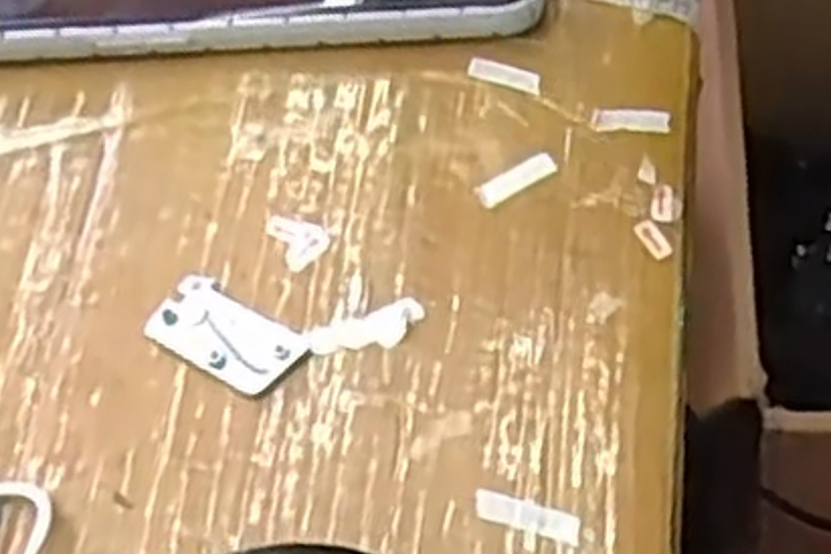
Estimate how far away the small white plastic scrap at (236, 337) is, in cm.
29.8
